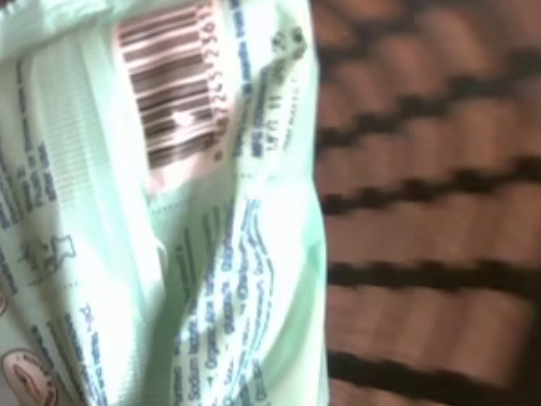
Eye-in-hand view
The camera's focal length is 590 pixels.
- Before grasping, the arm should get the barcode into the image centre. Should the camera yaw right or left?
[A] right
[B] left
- B
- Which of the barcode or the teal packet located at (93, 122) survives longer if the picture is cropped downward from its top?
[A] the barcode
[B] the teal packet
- B
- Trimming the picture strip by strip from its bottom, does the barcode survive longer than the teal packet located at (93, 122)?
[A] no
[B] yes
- B
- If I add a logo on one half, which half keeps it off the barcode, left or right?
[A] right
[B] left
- A
